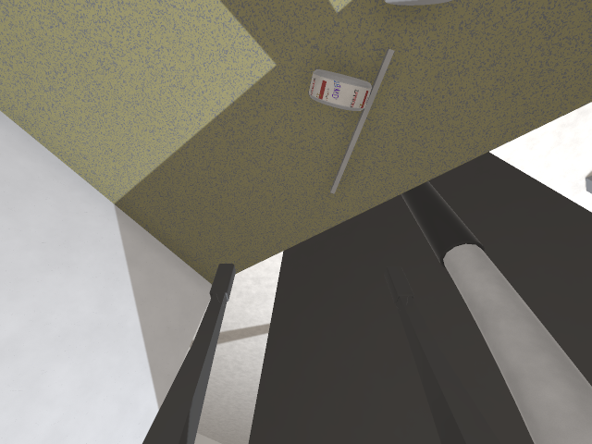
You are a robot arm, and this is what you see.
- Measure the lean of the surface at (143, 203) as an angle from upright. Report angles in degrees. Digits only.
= 90
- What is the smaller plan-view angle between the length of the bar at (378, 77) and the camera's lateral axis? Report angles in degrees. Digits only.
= 75
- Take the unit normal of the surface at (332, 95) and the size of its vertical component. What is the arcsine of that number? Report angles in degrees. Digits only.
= 75
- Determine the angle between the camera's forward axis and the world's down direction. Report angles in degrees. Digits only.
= 35
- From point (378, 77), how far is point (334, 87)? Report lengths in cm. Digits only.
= 10
